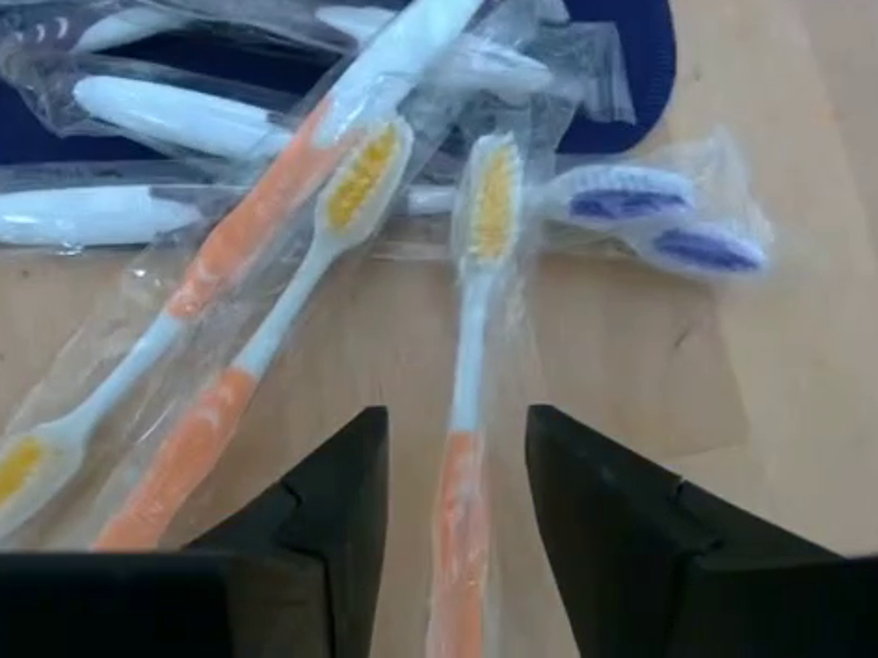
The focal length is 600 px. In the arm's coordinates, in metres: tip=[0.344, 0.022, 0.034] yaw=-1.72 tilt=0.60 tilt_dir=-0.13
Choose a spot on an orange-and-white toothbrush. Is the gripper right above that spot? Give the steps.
Orange-and-white toothbrush: at (28, 469)
Spot straight below the gripper: (443, 438)
Gap right in the picture ≈ -0.095 m
Gap up in the picture ≈ -0.007 m
Picture right, in the arm's axes = (cos(yaw), sin(yaw)) = (cos(-1.72), sin(-1.72)) = (-0.149, -0.989)
Picture up, in the arm's axes = (-sin(yaw), cos(yaw)) = (0.989, -0.149)
Move = gap right × picture right + gap up × picture up = -0.095 × (-0.149, -0.989) + (-0.007) × (0.989, -0.149) = (0.007, 0.095) m
Goal = tip + move = (0.344, 0.022) + (0.007, 0.095) = (0.351, 0.117) m
Length of the move = √(0.007² + 0.095²) = 0.095 m
Lined up (within 0.02 m)? 0.095 ≥ 0.02, so no
